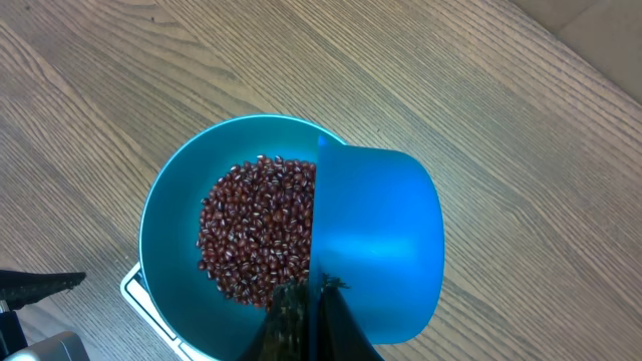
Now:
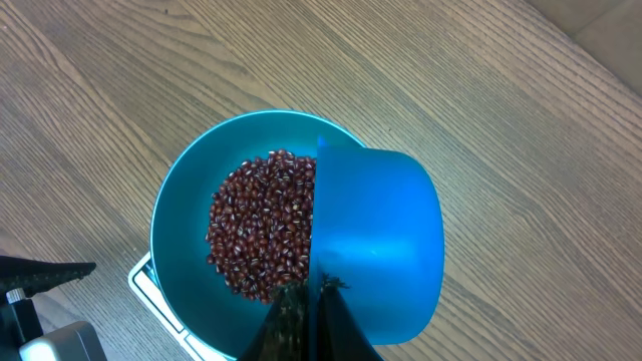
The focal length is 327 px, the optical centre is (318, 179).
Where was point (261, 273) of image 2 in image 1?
[253, 277]
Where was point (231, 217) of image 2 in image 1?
[221, 222]
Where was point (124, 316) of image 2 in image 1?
[118, 325]
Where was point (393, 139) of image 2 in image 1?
[382, 140]
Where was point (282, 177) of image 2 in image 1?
[271, 181]
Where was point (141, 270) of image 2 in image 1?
[134, 278]
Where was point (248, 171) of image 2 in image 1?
[237, 176]
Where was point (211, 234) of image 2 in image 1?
[201, 239]
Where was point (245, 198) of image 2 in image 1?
[235, 202]
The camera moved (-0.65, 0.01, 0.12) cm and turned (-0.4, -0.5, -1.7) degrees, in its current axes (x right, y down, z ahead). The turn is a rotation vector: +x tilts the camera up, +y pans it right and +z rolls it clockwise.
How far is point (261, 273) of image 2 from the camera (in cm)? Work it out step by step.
Same point in image 1: (253, 277)
Lens distortion: small
With the camera's turn undone = (253, 277) rotated by (0.4, 0.5, 1.7) degrees = (253, 272)
Shift in x = 253 − 261 = -8 px, too small to triangulate
Estimated depth ≈ 26.0 cm
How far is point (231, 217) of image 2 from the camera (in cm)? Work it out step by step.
Same point in image 1: (221, 222)
Lens distortion: small
With the camera's turn undone = (221, 222) rotated by (0.4, 0.5, 1.7) degrees = (223, 217)
Shift in x = 223 − 231 = -8 px, too small to triangulate
Estimated depth ≈ 26.5 cm
